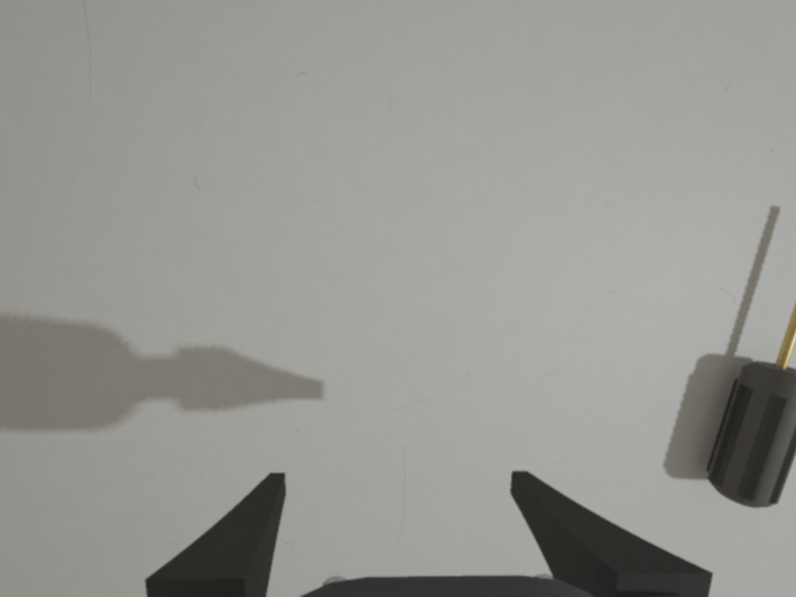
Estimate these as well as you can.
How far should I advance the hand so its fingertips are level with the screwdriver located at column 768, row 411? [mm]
37 mm
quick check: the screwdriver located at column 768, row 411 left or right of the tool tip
right
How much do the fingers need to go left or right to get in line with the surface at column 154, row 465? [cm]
left 10.1 cm
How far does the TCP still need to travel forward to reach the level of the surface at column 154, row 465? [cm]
5.2 cm
